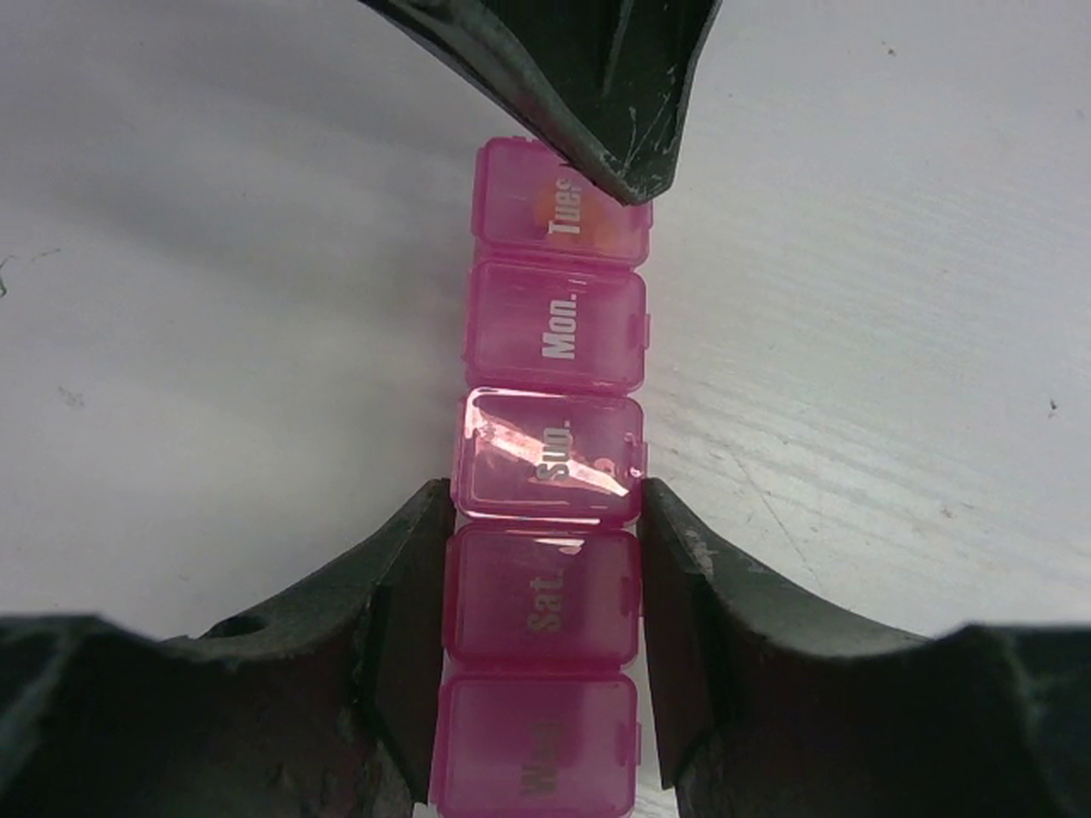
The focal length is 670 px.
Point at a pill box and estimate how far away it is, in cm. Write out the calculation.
Pixel: (539, 455)
Endpoints: (458, 451), (645, 465)
Span in pixels = √((645 − 458)² + (465 − 451)²) = 188 px
Physical span ≈ 3.8 cm
Depth = focal length × physical span / span in pixels = 670 × 3.8 / 188 = 13.5 cm
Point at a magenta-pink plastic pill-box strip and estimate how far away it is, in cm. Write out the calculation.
Pixel: (536, 731)
Endpoints: (454, 477), (638, 481)
Span in pixels = √((638 − 454)² + (481 − 477)²) = 184 px
Physical span ≈ 3.7 cm
Depth = focal length × physical span / span in pixels = 670 × 3.7 / 184 = 13.5 cm
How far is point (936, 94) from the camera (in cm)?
18.1
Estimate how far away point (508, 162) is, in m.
0.146
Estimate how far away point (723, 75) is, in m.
0.180
